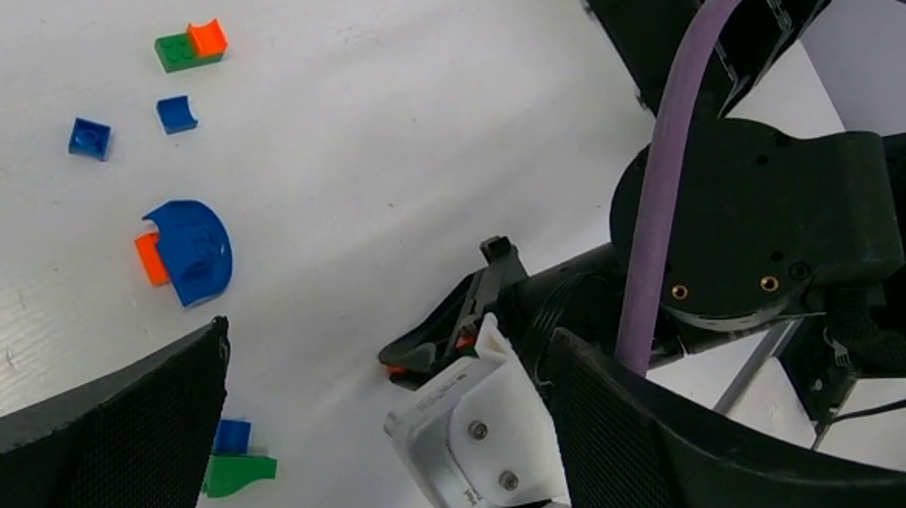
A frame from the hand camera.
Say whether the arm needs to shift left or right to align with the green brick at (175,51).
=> Should be left.
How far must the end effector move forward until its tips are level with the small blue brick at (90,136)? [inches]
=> About 5.9 inches.
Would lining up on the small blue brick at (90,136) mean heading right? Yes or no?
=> No.
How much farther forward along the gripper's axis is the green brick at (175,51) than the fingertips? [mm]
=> 206 millimeters along the approach axis.
